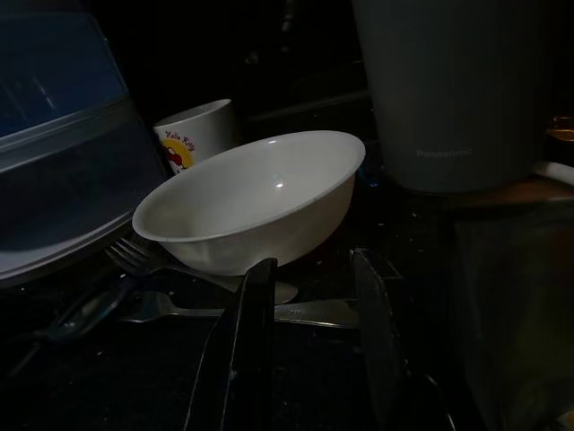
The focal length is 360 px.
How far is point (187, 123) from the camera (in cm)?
34.4
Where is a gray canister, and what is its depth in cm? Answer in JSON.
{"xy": [459, 71], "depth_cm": 21.1}
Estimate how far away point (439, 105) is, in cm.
22.5
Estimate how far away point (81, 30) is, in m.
0.343
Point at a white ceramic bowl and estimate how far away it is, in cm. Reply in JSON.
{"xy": [270, 197], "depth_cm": 30.5}
